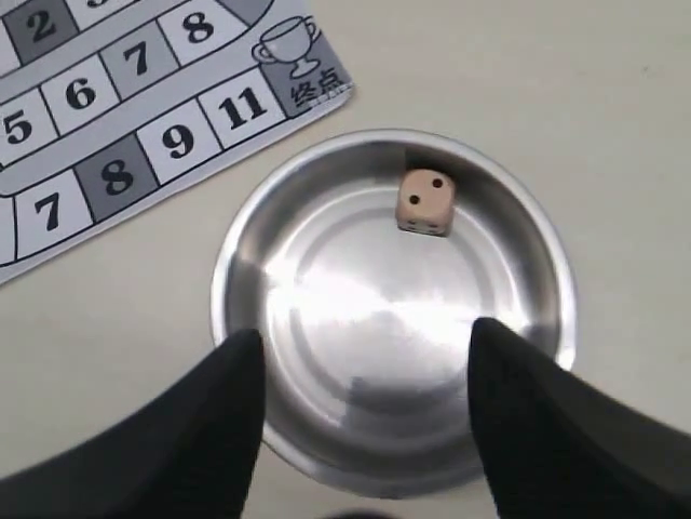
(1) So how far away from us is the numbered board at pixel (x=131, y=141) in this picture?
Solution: Looking through the camera, the numbered board at pixel (x=131, y=141) is about 349 mm away.
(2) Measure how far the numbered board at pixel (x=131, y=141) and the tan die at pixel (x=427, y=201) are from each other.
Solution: The numbered board at pixel (x=131, y=141) and the tan die at pixel (x=427, y=201) sit about 199 mm from each other.
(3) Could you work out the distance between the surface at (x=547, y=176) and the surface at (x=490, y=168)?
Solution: As the crow flies, the surface at (x=547, y=176) to the surface at (x=490, y=168) is 60 mm.
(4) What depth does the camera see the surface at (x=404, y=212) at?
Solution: Relative to the camera, the surface at (x=404, y=212) sits at a depth of 286 mm.
